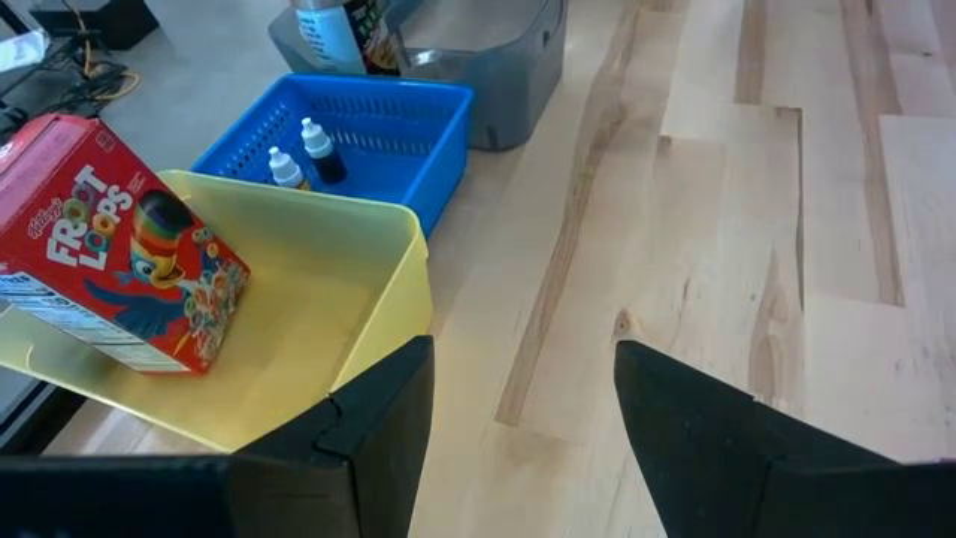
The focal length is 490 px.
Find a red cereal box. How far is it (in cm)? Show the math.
Pixel: (117, 268)
Endpoints: (66, 331), (150, 171)
Apparent size = sqrt((150 - 66)^2 + (331 - 171)^2) = 181 px
Actual size ≈ 8.4 cm
Depth = focal length * actual size / apparent size = 490 * 8.4 / 181 = 22.7 cm
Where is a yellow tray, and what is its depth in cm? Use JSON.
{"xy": [336, 299], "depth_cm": 28.8}
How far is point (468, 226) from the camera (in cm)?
31.0
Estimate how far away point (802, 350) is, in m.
0.229
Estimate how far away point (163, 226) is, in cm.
24.2
